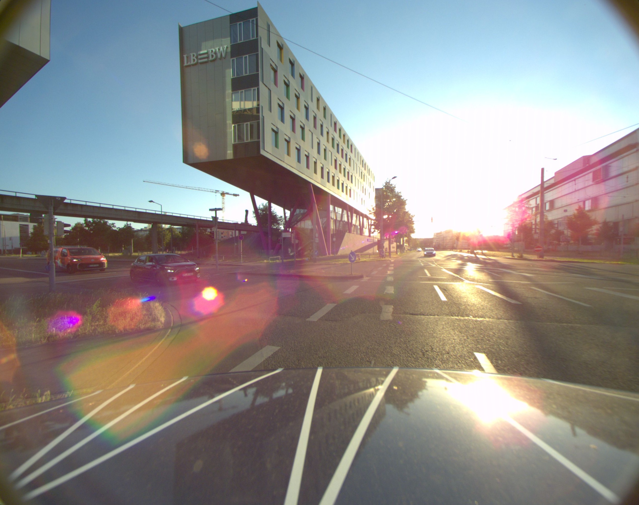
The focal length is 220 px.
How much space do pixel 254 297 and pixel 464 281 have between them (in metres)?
9.08

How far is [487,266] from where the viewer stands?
16.0 m

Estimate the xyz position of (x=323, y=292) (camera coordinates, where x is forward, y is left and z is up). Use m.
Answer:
(8.59, -0.09, -1.45)

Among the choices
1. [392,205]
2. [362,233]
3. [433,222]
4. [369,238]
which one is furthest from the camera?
[369,238]

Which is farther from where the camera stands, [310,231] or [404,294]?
[310,231]

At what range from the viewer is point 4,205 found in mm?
22207

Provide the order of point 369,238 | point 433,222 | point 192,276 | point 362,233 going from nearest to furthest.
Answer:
point 192,276, point 433,222, point 362,233, point 369,238

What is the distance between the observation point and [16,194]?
75.5 feet

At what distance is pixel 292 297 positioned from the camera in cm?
796

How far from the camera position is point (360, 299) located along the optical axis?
7.27 m

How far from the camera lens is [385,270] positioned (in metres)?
16.2

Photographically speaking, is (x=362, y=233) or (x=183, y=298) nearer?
(x=183, y=298)

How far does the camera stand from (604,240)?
188ft

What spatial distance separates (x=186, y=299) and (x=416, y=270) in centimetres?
1290

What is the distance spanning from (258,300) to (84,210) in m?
34.1

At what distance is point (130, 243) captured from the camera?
135 ft

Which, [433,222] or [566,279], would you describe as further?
[433,222]

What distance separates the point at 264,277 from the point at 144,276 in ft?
18.5

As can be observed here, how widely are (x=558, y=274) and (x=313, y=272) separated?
13.0m

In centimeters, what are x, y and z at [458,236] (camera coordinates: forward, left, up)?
(6467, -3964, 529)

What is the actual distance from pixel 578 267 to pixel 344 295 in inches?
650

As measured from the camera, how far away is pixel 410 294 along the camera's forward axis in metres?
7.78

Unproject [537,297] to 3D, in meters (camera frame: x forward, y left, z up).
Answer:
(6.94, -6.71, -1.30)
